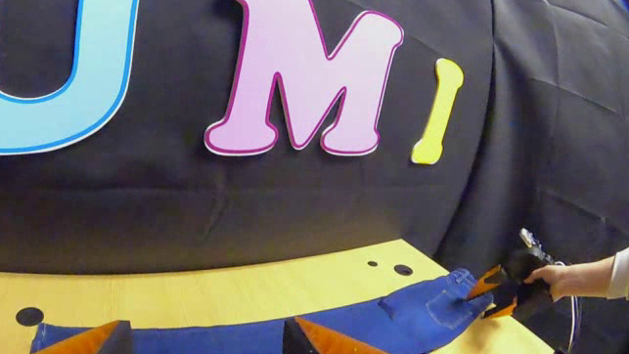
Input: Of point (150, 338) and point (409, 189), is the latter farther from the camera?
A: No
B: Yes
Output: B
Input: which one closer to camera, point (120, 319) or point (361, 128)?
A: point (361, 128)
B: point (120, 319)
Output: B
Input: Which is nearer to the camera, would you say: point (440, 243) or point (267, 313)?
A: point (440, 243)
B: point (267, 313)
Output: B
Input: How far off is point (174, 48) from whoever took this picture?
A: 469 millimetres
B: 328 millimetres
Output: B
Input: need distance point (361, 128) to point (174, 48)
A: 182 millimetres
B: 739 millimetres
C: 367 millimetres
Output: C
